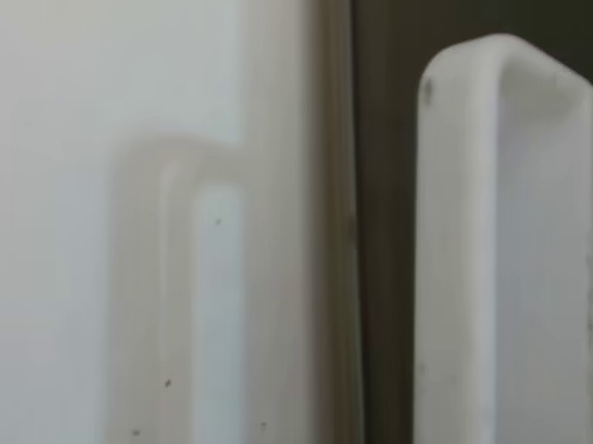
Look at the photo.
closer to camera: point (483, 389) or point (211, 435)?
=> Point (483, 389).
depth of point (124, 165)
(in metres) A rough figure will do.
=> Approximately 0.17 m.
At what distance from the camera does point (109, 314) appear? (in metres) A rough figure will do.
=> Approximately 0.16 m.
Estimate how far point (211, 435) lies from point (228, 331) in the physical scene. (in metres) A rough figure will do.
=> Approximately 0.02 m.
